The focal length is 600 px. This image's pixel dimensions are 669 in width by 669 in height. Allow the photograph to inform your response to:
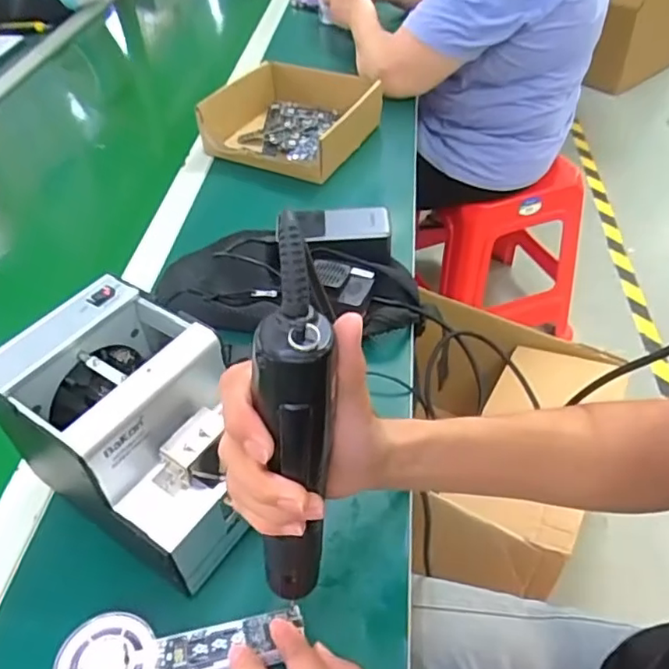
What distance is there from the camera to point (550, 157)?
1.225m

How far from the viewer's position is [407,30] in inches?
38.89

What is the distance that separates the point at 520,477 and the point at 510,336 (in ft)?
2.817

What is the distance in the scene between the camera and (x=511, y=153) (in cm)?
119.7

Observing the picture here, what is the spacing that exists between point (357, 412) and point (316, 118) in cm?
77.9

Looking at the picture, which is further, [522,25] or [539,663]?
[522,25]

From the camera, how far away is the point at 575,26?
1022 millimetres

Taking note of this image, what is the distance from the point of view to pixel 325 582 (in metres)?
0.448

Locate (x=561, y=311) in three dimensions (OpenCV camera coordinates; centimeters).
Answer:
(59.7, -6.1, 156.9)

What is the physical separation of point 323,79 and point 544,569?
2.796 ft

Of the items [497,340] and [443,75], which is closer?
[443,75]

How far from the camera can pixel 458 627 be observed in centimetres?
59.2

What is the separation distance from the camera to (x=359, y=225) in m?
0.691

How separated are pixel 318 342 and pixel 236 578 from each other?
0.264m

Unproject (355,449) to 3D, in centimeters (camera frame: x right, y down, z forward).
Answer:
(1.1, 6.0, 31.4)

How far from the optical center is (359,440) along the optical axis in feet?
1.017

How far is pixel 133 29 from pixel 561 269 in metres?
1.464

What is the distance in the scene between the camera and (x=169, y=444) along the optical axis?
417 millimetres

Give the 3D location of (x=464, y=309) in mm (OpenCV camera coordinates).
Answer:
(262, -50, 1203)

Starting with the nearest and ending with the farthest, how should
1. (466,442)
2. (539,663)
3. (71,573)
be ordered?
1. (466,442)
2. (71,573)
3. (539,663)

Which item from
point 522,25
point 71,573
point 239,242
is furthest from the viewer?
point 522,25

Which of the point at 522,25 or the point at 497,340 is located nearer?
the point at 522,25

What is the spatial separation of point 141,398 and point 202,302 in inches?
10.12
